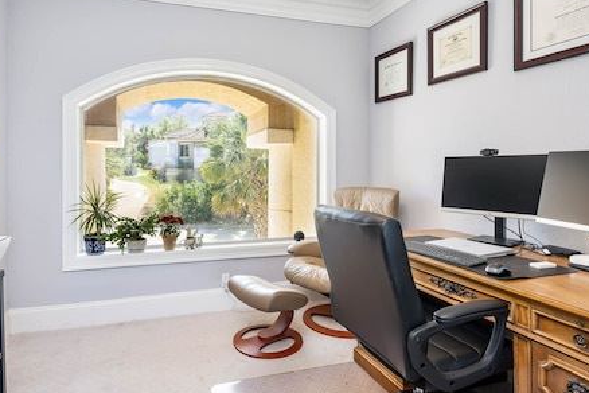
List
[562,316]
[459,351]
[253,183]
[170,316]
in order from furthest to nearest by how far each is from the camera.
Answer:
[253,183] > [170,316] > [459,351] > [562,316]

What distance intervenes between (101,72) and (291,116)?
1759mm

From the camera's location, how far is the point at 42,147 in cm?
261

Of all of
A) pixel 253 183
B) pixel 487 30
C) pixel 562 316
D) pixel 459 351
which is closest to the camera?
pixel 562 316

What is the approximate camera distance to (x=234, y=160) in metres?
3.51

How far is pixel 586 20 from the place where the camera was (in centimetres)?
188

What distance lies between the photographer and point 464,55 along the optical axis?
256cm

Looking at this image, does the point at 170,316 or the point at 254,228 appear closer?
the point at 170,316

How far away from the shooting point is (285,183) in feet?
12.4

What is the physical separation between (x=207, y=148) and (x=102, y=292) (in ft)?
4.85

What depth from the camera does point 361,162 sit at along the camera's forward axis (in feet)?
12.0

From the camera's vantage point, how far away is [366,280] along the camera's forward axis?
148 centimetres

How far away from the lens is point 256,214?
11.9 feet

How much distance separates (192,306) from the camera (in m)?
3.11

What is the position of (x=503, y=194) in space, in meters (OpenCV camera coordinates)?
(1.12, -0.02, 2.15)

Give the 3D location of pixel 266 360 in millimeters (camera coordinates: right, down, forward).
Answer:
(-189, 1023, 2448)

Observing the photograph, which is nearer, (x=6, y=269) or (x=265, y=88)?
(x=6, y=269)

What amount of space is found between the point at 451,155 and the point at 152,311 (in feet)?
8.45

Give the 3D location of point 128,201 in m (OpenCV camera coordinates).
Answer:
(-1.45, 0.04, 3.13)

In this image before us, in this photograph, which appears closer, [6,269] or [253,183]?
[6,269]

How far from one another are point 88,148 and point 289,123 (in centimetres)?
186

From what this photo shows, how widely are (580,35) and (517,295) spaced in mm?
1366

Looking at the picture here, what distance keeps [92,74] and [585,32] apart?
3.08 m
